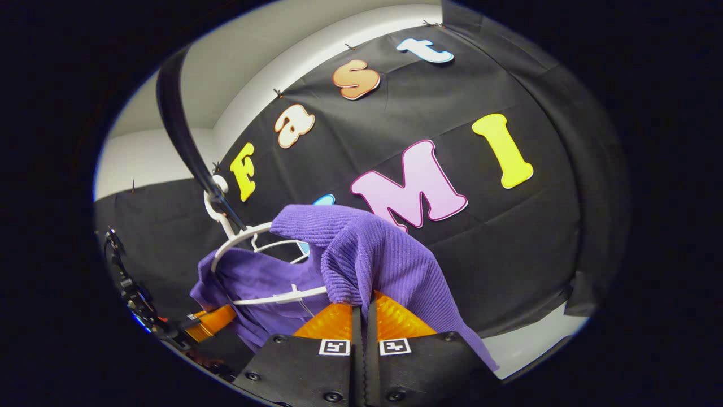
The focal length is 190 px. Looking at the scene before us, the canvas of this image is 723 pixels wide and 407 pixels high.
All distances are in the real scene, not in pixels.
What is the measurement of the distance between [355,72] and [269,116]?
533 millimetres

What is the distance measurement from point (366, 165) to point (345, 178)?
0.099 metres

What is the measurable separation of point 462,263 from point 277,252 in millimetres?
883

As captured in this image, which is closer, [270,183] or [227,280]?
[227,280]

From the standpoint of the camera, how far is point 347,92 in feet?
2.044

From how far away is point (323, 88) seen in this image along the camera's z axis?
65.6 centimetres

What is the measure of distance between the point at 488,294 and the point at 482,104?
83.7 centimetres

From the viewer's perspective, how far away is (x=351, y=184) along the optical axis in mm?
661

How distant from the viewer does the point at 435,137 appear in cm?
53.0

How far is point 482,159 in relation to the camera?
481 millimetres

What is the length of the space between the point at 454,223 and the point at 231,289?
0.613 meters

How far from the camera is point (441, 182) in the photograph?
53.9 centimetres

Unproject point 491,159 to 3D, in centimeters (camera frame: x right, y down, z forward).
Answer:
(42.3, -18.4, 46.9)

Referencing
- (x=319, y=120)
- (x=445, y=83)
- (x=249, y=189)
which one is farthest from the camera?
(x=249, y=189)

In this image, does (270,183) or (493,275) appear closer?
(493,275)

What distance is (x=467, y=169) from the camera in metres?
0.505

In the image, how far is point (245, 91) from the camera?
3.555 ft

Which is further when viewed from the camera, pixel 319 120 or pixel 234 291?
pixel 319 120

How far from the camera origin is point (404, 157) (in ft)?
1.871

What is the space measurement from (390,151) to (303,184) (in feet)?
1.288

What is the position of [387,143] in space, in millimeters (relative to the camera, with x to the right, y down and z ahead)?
(83, -259, 597)

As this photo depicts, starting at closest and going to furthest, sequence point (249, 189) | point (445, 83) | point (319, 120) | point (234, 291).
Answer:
point (234, 291), point (445, 83), point (319, 120), point (249, 189)

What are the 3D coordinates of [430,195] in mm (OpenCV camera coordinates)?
(216, -47, 558)
